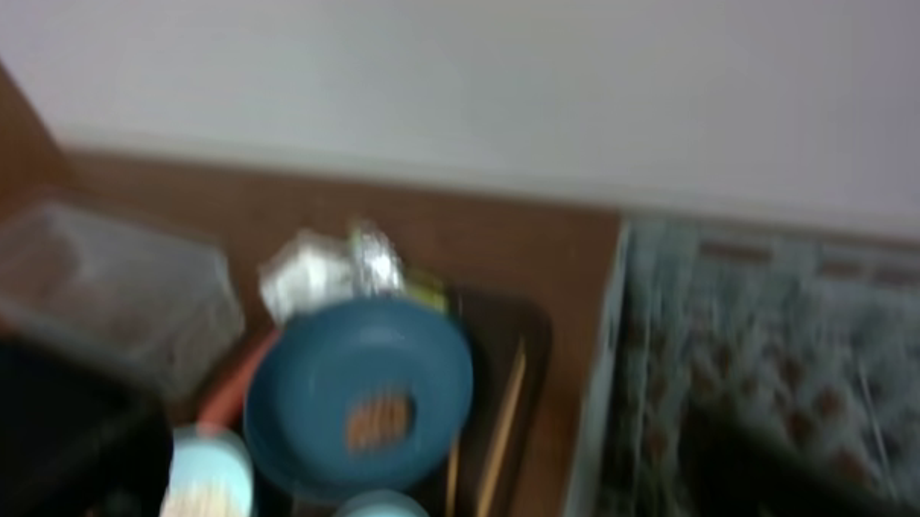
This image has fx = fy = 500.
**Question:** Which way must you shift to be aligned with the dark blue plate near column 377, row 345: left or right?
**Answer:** Left

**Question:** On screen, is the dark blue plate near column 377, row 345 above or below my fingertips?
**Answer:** Above

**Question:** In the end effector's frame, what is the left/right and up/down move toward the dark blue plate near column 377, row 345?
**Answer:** Left 0.054 m, down 0.217 m

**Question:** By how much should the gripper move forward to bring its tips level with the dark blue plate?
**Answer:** 0.350 m

